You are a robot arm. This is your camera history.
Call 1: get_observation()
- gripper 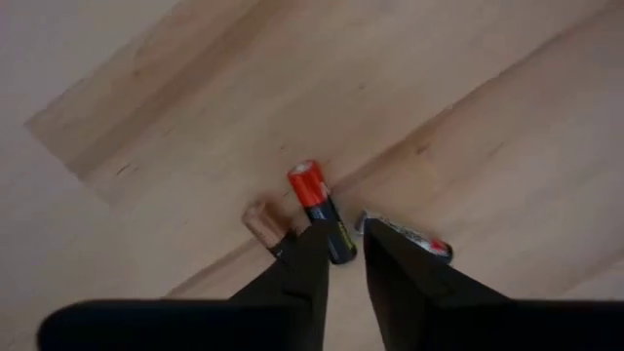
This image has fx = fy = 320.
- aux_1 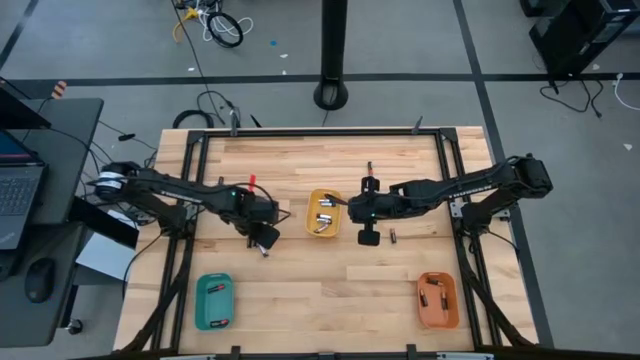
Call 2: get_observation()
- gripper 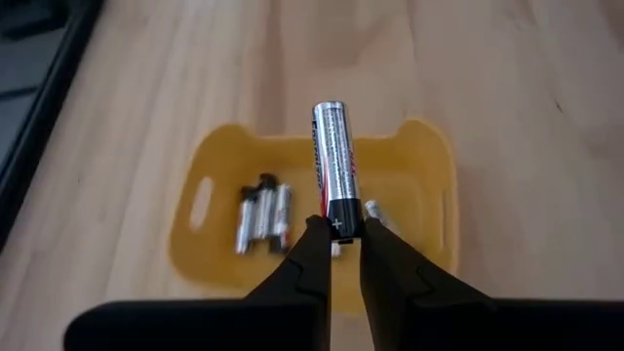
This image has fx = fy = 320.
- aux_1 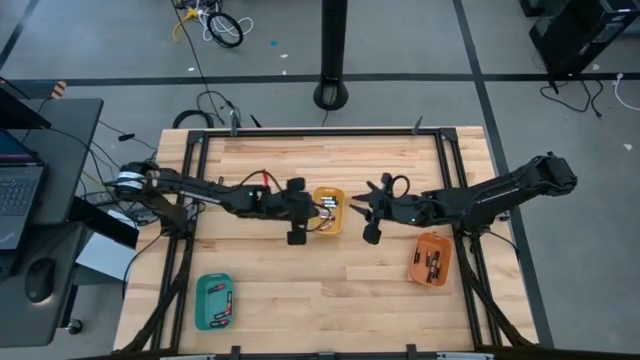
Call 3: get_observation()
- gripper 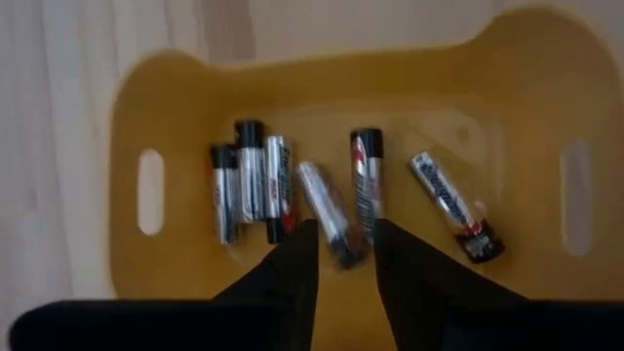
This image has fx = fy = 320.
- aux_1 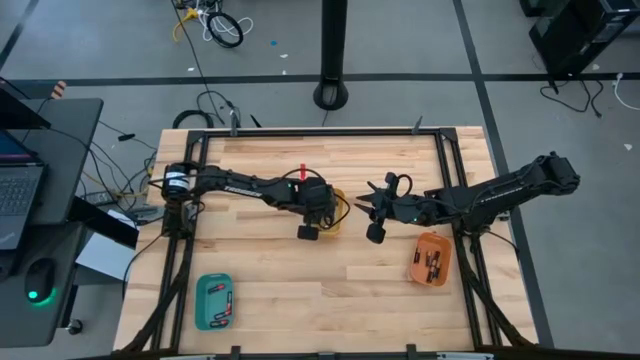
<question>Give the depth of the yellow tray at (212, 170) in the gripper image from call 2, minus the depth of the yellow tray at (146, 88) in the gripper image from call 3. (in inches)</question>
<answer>3.5 in.</answer>
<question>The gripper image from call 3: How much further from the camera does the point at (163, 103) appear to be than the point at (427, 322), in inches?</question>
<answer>2.2 in.</answer>
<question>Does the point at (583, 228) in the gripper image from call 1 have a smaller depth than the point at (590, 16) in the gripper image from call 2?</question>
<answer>Yes.</answer>
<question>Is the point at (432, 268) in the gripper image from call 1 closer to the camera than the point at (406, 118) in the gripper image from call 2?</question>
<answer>Yes.</answer>
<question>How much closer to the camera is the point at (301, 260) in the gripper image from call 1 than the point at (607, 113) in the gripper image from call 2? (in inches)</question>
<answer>5.0 in.</answer>
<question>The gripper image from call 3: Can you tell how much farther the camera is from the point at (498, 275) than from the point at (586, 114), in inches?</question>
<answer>1.2 in.</answer>
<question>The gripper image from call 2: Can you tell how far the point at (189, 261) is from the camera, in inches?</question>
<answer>6.9 in.</answer>
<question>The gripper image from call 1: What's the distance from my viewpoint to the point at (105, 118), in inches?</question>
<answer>4.9 in.</answer>
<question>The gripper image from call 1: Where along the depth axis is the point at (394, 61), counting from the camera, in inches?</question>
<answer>5.1 in.</answer>
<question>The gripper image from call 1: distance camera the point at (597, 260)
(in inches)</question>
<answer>7.1 in.</answer>
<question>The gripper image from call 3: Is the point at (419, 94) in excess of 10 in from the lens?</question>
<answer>No.</answer>
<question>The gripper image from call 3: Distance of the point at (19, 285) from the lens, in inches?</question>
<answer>7.8 in.</answer>
